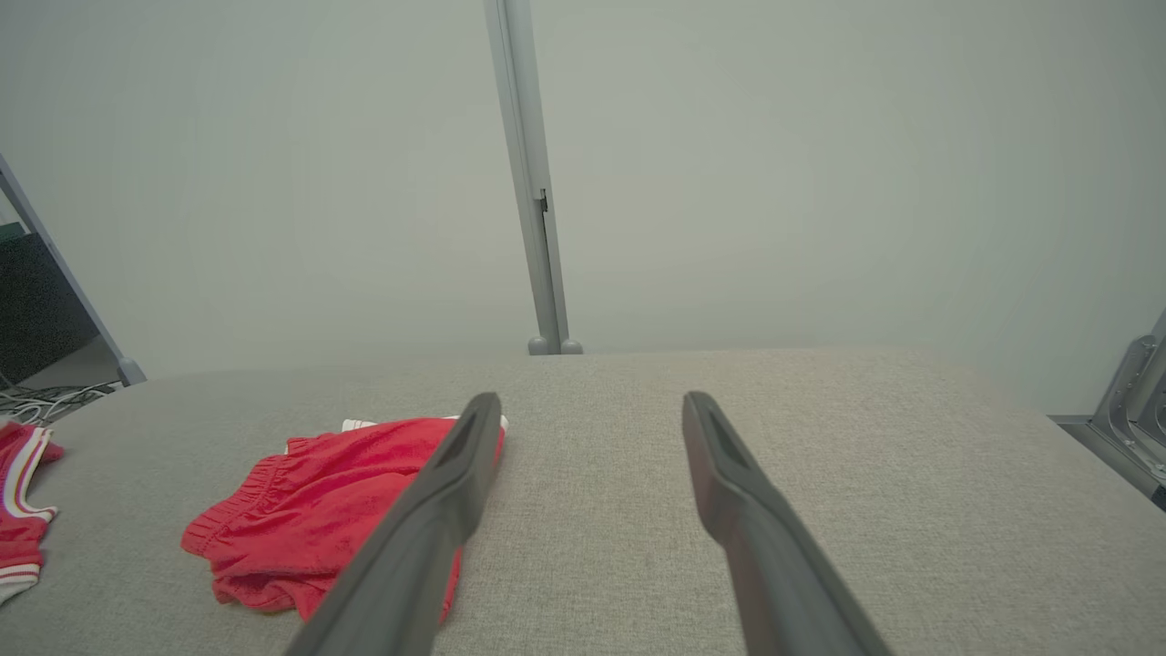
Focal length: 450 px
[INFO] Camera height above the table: 21.8 cm.
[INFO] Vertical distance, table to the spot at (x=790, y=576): 16.1 cm.
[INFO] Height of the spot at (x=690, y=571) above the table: 0.0 cm.
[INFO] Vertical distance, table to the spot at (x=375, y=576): 16.7 cm.
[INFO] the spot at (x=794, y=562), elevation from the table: 16.1 cm.
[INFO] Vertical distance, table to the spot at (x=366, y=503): 3.8 cm.
